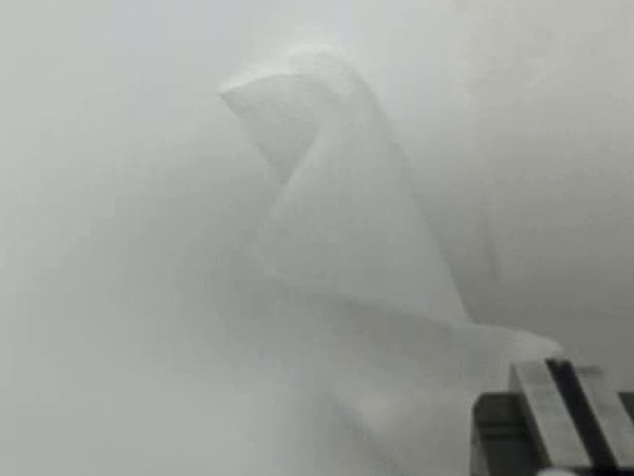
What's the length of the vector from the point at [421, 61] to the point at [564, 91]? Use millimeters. 42
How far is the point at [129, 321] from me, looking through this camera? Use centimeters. 27.2
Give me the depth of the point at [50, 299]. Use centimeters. 26.0
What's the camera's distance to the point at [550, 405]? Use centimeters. 15.1
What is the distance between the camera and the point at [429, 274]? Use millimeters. 285
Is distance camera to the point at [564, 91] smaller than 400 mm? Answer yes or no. Yes
